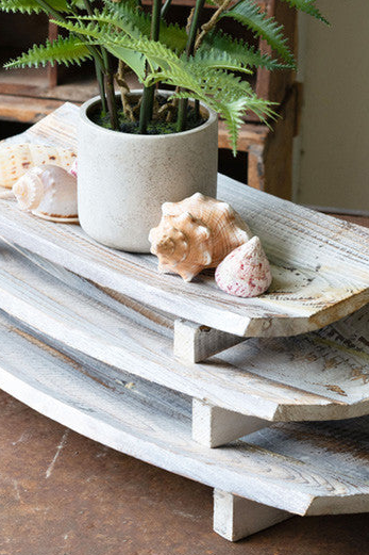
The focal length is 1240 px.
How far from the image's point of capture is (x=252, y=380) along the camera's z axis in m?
1.15

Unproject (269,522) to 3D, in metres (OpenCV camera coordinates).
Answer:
(0.08, 0.23, 1.21)

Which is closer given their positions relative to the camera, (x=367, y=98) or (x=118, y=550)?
(x=118, y=550)

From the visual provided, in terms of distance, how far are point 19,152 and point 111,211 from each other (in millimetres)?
212

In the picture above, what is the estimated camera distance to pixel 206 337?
1.17 metres

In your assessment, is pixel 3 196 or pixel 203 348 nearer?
pixel 203 348

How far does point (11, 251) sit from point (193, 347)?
337 millimetres

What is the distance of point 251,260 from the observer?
3.82ft

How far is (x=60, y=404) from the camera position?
1.24 metres

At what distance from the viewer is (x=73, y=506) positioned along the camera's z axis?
4.02 ft

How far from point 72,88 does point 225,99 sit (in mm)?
1214

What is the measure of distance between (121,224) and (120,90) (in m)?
0.17

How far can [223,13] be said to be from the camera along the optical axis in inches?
48.6

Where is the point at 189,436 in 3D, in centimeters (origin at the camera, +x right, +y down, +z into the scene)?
(1, 15, 119)

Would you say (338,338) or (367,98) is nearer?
(338,338)

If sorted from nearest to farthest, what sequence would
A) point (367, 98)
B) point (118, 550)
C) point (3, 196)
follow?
point (118, 550) < point (3, 196) < point (367, 98)

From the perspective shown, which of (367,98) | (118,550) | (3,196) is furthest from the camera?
(367,98)

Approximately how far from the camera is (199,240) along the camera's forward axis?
1190mm

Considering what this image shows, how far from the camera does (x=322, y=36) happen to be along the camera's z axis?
103 inches

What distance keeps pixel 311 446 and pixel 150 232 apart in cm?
26

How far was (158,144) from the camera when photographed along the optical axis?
1.23 meters

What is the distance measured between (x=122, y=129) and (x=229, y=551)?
1.43ft

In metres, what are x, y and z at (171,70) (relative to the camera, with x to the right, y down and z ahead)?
(-0.01, -0.19, 1.11)
